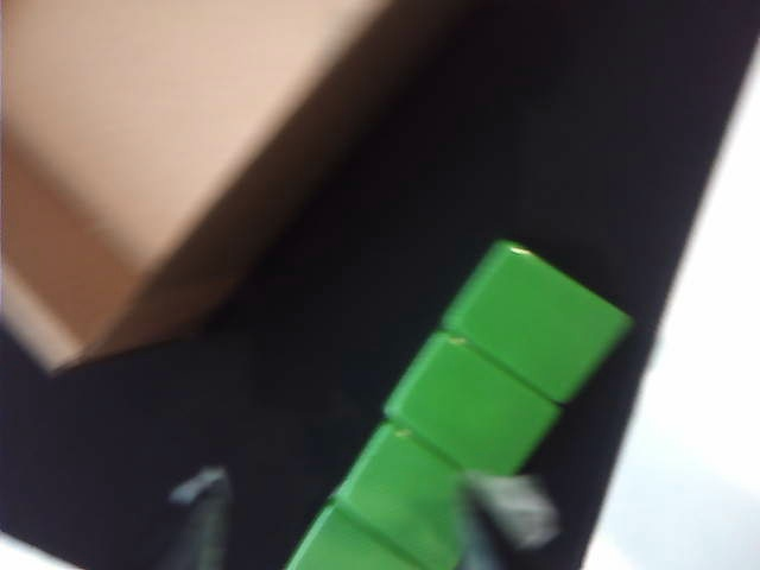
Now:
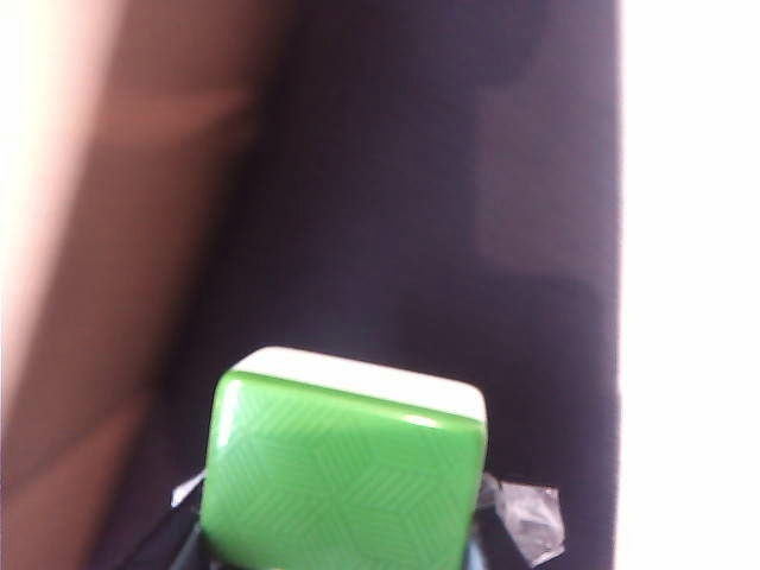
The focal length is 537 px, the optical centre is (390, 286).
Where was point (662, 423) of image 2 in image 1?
[707, 311]
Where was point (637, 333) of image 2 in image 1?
[706, 235]
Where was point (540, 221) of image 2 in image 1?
[653, 131]
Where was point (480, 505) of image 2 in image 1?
on the gripper
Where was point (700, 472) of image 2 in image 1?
[727, 356]
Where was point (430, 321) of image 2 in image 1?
[543, 194]
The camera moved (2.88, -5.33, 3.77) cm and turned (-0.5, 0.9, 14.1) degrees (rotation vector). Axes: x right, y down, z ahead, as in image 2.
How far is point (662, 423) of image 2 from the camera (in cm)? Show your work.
In image 1: (707, 311)
Lens distortion: small
Without the rotation = (707, 311) rotated by (0.5, -0.9, -14.1) degrees = (692, 230)
Disparity in y = 230 - 423 = -193 px
Pixels from centre = 230 - 286 = -56 px
Depth = (focal length * move down - pixels from centre * move ahead) / disparity = (537 * (-5.33) - (-56) * 3.77) / (-193) = (-2862.21 - (-211.12)) / (-193) = -2651.09 / (-193) = 13.7 cm
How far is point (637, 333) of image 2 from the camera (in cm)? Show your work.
In image 1: (706, 235)
Lens distortion: small
Without the rotation = (706, 235) rotated by (0.5, -0.9, -14.1) degrees = (673, 157)
Disparity in y = 157 - 333 = -176 px
Pixels from centre = 157 - 286 = -129 px
Depth = (focal length * move down - pixels from centre * move ahead) / disparity = (537 * (-5.33) - (-129) * 3.77) / (-176) = (-2862.21 - (-486.33)) / (-176) = -2375.88 / (-176) = 13.5 cm
